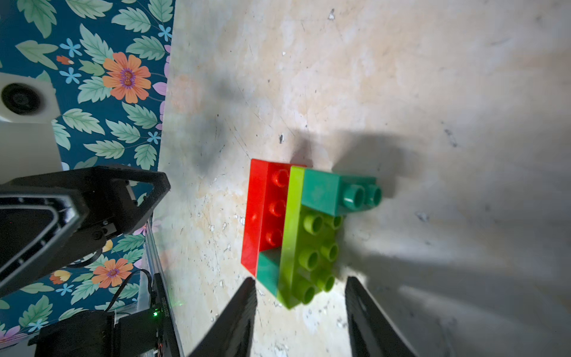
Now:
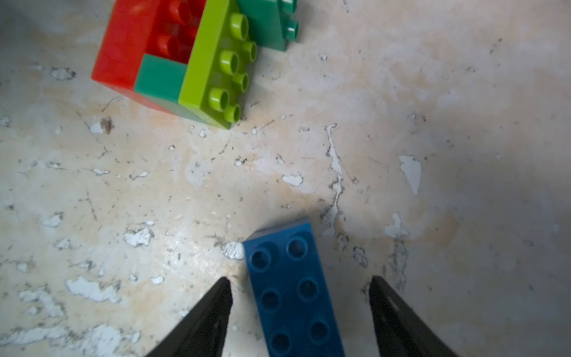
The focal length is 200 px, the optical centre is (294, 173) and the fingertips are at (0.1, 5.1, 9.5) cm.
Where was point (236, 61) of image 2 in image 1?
[315, 256]
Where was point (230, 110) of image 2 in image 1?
[322, 285]
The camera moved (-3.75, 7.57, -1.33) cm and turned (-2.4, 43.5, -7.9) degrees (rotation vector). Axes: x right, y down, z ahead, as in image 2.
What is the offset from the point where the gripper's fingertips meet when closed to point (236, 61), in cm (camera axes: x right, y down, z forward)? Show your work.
In image 1: (315, 256)
Lens distortion: small
Without the rotation = (315, 256) rotated by (2.4, -43.5, 7.9) degrees = (126, 257)
Parallax in y = 257 - 61 = 196 px
Pixels from centre = 257 - 173 = 84 px
Depth = (focal length * move down - pixels from centre * move ahead) / parallax = (200 * 7.57 - 84 * (-1.33)) / 196 = (1514 - (-111.72)) / 196 = 1625.72 / 196 = 8.3 cm
Right of the camera ~ -2.4 cm
Down from the camera ~ -4.3 cm
Offset = (right, down, depth) - fingertips = (-2.4, -4.3, 8.3) - (0.1, 5.1, 9.5) = (-2.5, -9.4, -1.2) cm
Between the fingers? no
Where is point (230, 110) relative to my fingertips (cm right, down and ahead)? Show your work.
In image 1: (322, 285)
Lens distortion: small
Without the rotation = (322, 285) rotated by (2.4, -43.5, 7.9) degrees = (132, 291)
Parallax in y = 291 - 110 = 181 px
Pixels from centre = 291 - 173 = 118 px
Depth = (focal length * move down - pixels from centre * move ahead) / parallax = (200 * 7.57 - 118 * (-1.33)) / 181 = (1514 - (-156.94)) / 181 = 1670.94 / 181 = 9.2 cm
Right of the camera ~ -2.9 cm
Down from the camera ~ -2.7 cm
Offset = (right, down, depth) - fingertips = (-2.9, -2.7, 9.2) - (0.1, 5.1, 9.5) = (-3.0, -7.8, -0.3) cm
Between the fingers? no
